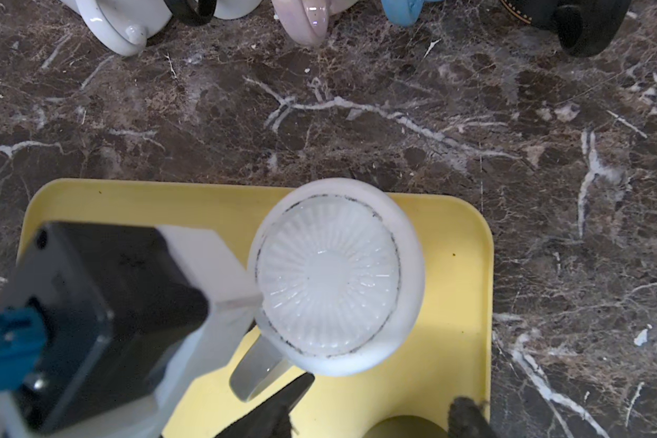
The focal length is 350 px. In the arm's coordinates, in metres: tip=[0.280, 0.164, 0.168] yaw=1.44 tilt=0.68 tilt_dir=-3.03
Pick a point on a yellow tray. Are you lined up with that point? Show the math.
Yellow tray: pixel (440, 368)
Spot straight below the gripper: (409, 337)
Error right in the picture ≈ 0.020 m
Error up in the picture ≈ -0.019 m
Picture right, in the arm's axes = (cos(yaw), sin(yaw)) = (cos(1.44), sin(1.44)) = (0.130, 0.991)
Picture up, in the arm's axes = (-sin(yaw), cos(yaw)) = (-0.991, 0.130)
Move = error right × picture right + error up × picture up = 0.020 × (0.130, 0.991) + (-0.019) × (-0.991, 0.130) = (0.021, 0.017) m
Target = tip + move = (0.280, 0.164) + (0.021, 0.017) = (0.301, 0.181) m
Distance to move = √(0.021² + 0.017²) = 0.027 m
Lined up (within 0.02 m)? 0.027 ≥ 0.02, so no
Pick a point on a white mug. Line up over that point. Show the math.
White mug: pixel (337, 255)
Spot straight below the gripper: (409, 337)
Error right in the picture ≈ -0.027 m
Error up in the picture ≈ 0.046 m
Picture right, in the arm's axes = (cos(yaw), sin(yaw)) = (cos(1.44), sin(1.44)) = (0.130, 0.991)
Picture up, in the arm's axes = (-sin(yaw), cos(yaw)) = (-0.991, 0.130)
Move = error right × picture right + error up × picture up = -0.027 × (0.130, 0.991) + 0.046 × (-0.991, 0.130) = (-0.049, -0.021) m
Target = tip + move = (0.280, 0.164) + (-0.049, -0.021) = (0.231, 0.143) m
Distance to move = √((-0.049)² + (-0.021)²) = 0.053 m
Lined up to begin with (within 0.02 m)? 0.053 ≥ 0.02, so no
